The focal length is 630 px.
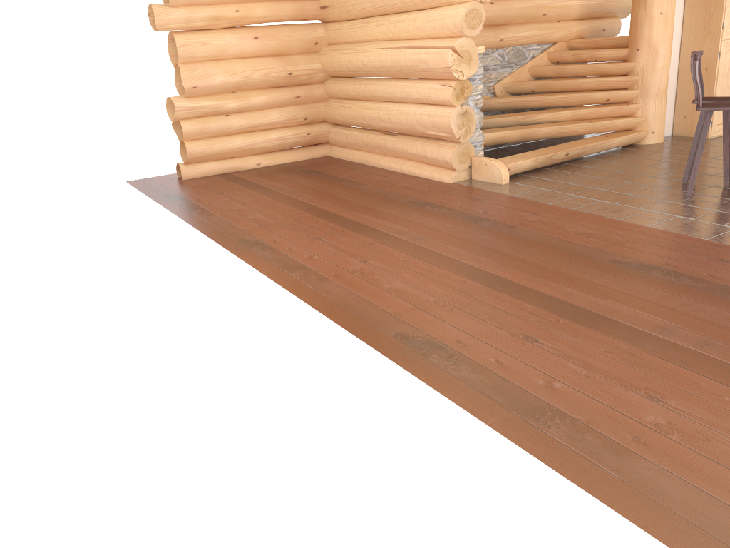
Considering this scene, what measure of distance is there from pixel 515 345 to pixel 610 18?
27.2 feet

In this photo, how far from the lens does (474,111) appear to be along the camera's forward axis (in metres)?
7.53

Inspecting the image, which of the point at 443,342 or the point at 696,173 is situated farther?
the point at 696,173

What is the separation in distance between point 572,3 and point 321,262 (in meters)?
6.68

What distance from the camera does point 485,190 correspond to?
278 inches

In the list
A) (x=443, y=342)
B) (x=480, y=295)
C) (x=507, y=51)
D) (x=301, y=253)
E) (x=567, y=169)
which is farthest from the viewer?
(x=507, y=51)

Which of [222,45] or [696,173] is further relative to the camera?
[222,45]

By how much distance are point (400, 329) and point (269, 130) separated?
6.37 metres

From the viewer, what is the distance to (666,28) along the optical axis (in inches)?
334

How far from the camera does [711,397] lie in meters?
2.95

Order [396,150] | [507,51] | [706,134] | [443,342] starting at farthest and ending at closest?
[507,51], [396,150], [706,134], [443,342]

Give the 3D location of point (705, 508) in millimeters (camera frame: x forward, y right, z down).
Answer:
(2294, 1235, 850)

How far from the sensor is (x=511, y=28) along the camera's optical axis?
8976 mm

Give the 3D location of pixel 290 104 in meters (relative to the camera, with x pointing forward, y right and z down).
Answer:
(9.52, -1.12, -2.55)

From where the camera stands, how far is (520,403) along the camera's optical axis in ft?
9.91

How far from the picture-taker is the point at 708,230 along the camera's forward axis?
521cm

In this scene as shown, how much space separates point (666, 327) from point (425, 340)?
4.56 feet

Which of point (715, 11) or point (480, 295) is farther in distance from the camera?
point (715, 11)

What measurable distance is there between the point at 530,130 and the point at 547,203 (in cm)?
210

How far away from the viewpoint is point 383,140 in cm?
867

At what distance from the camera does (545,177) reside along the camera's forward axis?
24.5 ft

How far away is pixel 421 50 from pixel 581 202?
8.68ft

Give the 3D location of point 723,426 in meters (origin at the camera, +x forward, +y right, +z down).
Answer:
(2.74, 1.55, 0.66)
